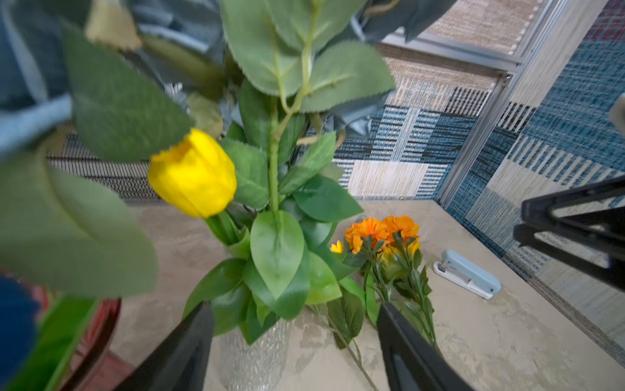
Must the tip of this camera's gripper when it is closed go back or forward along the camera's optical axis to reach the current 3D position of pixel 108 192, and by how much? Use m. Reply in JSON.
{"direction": "back", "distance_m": 0.029}

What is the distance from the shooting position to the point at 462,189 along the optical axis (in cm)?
69.5

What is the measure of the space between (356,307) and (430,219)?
419 mm

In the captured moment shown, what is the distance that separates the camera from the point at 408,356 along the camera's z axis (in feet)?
0.245

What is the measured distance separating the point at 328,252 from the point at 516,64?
716mm

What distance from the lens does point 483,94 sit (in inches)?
23.36

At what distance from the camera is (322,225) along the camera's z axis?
6.14 inches

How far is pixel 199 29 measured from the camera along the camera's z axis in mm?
99

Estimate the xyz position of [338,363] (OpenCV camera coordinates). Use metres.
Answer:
(0.049, 0.220, 0.296)

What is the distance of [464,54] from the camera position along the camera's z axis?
500 millimetres

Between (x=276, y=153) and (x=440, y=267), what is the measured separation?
0.486 meters

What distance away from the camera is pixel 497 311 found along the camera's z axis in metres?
0.410

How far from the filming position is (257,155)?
12.3cm

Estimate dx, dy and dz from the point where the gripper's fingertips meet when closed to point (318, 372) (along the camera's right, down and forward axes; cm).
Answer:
(2.1, 17.2, 18.9)

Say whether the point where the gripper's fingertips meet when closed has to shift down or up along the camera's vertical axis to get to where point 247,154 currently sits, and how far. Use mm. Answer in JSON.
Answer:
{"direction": "up", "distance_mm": 69}

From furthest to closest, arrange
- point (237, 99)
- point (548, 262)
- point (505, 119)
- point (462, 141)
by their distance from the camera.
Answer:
point (462, 141)
point (505, 119)
point (548, 262)
point (237, 99)

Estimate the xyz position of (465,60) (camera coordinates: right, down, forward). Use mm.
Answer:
(377, -282, 505)

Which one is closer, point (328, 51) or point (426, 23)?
point (328, 51)

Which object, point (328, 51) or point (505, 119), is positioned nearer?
point (328, 51)

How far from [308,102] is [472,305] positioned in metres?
0.503

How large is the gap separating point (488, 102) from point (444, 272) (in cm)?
46.2

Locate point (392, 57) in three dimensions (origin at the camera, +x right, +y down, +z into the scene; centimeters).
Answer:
(20.2, -27.7, 48.8)

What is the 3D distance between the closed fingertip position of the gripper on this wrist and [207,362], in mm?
40

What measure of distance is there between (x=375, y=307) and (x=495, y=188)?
1.721 ft

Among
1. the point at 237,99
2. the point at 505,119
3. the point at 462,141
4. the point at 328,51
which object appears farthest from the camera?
the point at 462,141

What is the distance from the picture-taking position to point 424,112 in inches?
22.98

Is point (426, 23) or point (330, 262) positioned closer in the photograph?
point (426, 23)
